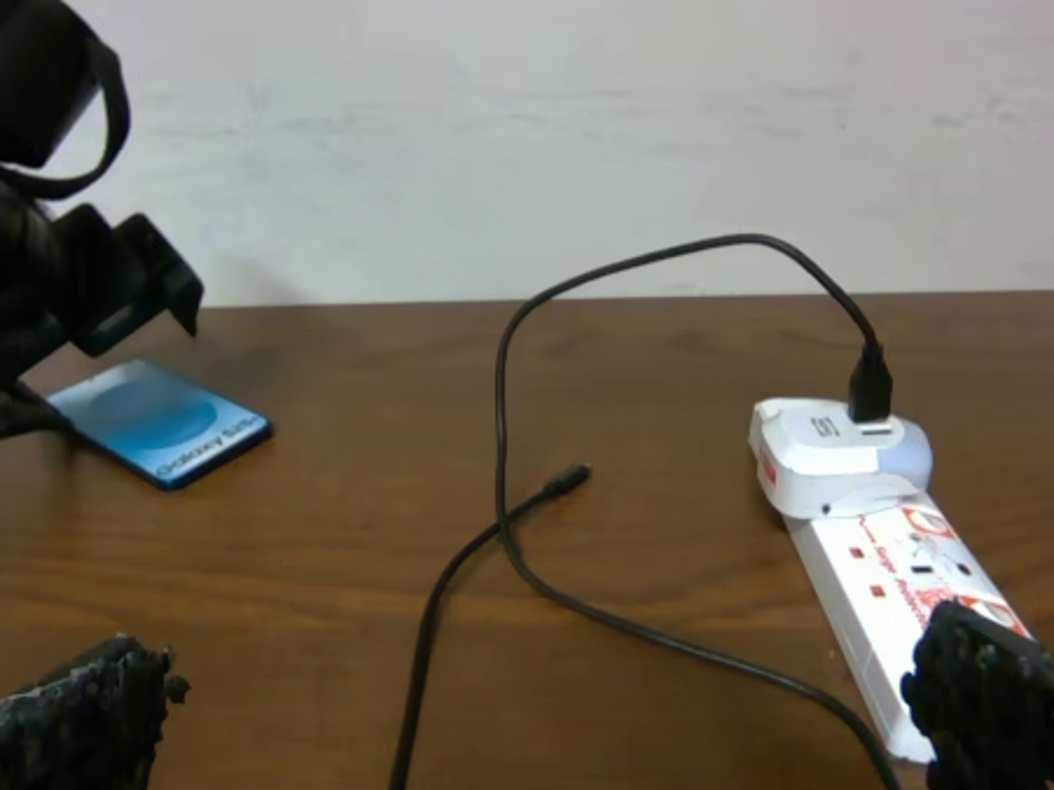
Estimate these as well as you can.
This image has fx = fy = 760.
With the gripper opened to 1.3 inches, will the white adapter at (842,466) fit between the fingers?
nope
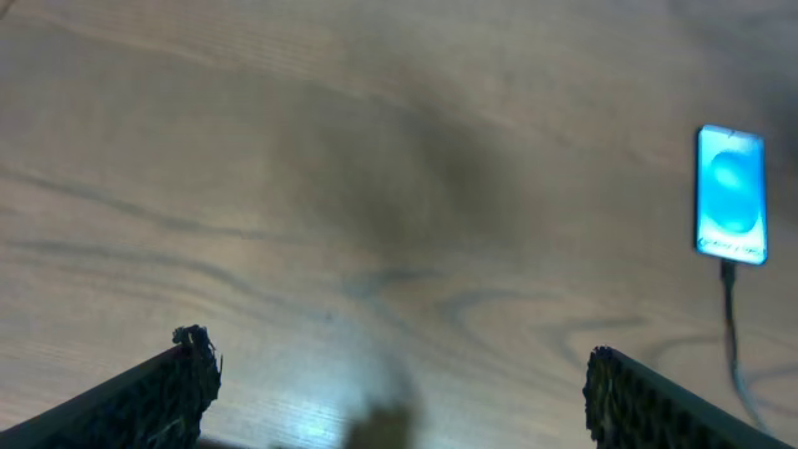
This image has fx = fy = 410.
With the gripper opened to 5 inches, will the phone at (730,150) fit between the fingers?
yep
